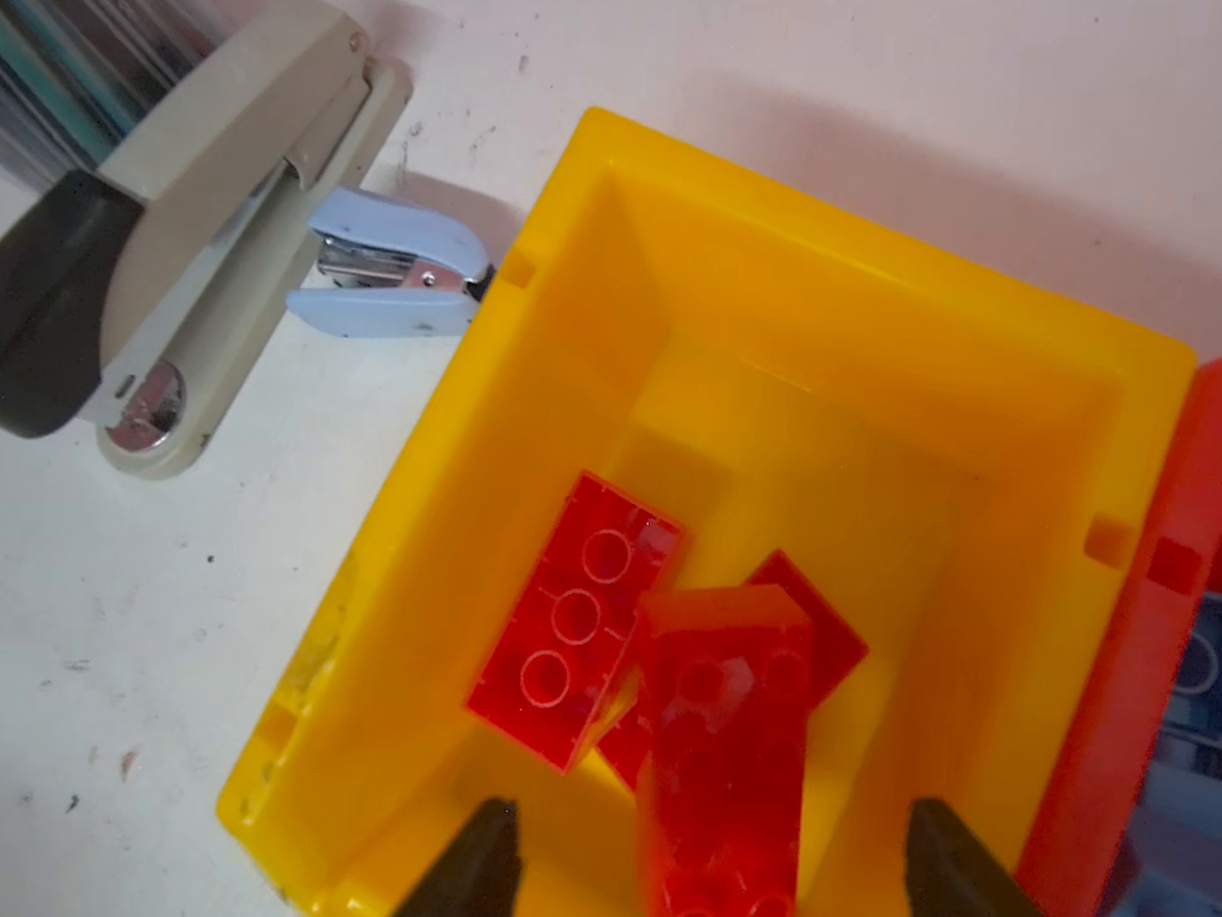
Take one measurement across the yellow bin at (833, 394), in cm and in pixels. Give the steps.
Actual size ≈ 12.2 cm
Edges: (373, 507), (1046, 777)
Apparent size = √((1046 − 373)² + (777 − 507)²) = 725 px
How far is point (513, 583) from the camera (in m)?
0.171
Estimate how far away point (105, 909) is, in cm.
19.4
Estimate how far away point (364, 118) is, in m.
0.222
